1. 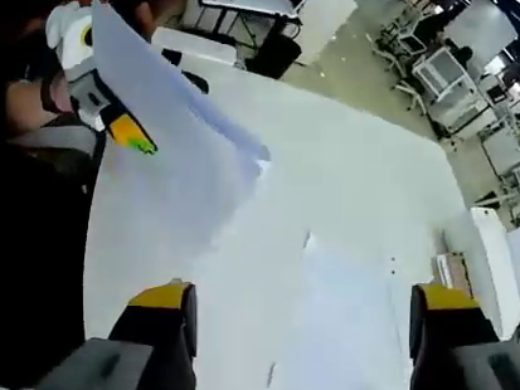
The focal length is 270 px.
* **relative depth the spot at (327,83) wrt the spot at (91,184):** 1823 mm
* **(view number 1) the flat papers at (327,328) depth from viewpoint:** 413 mm
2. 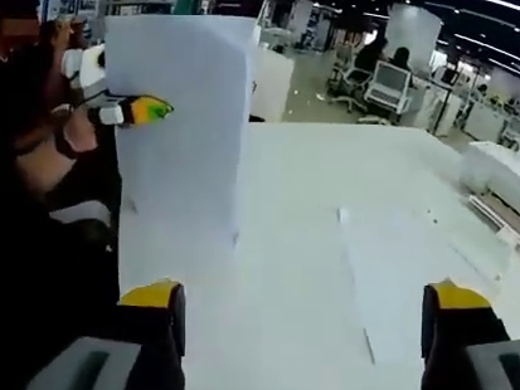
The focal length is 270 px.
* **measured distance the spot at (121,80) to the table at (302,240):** 346 mm
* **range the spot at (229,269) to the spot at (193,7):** 1560 mm
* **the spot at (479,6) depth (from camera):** 2615 mm
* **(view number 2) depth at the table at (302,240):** 410 mm
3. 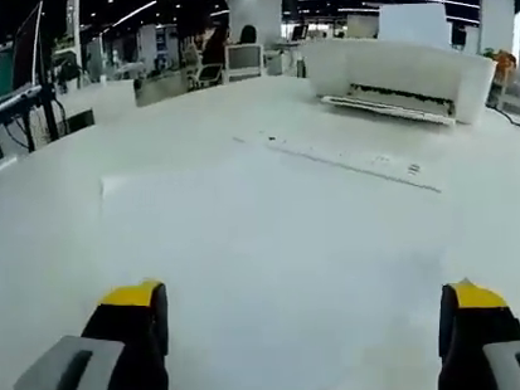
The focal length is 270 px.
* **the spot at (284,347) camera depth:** 122 mm
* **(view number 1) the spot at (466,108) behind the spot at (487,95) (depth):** 391 mm
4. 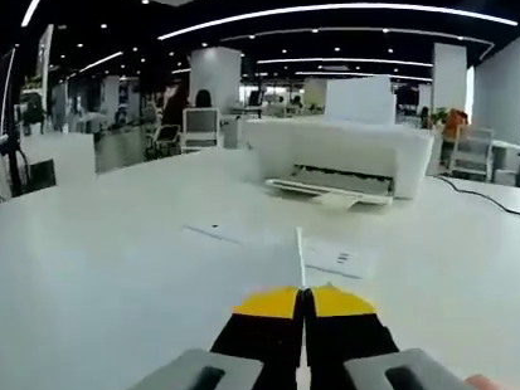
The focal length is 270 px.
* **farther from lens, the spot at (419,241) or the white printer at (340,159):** The white printer at (340,159)
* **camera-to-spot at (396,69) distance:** 4600 mm
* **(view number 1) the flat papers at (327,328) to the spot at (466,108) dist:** 3641 mm
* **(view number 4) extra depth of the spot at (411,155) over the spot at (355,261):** 141 mm
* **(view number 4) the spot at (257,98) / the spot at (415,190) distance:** 3233 mm
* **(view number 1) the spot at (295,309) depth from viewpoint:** 410 mm
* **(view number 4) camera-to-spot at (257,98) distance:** 3435 mm
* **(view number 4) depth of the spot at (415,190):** 498 mm
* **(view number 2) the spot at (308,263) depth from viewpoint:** 372 mm
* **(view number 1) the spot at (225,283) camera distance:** 389 mm
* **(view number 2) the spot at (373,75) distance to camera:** 2767 mm
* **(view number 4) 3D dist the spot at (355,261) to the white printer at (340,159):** 315 mm
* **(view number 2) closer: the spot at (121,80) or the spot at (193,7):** The spot at (121,80)
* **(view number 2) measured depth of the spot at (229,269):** 349 mm
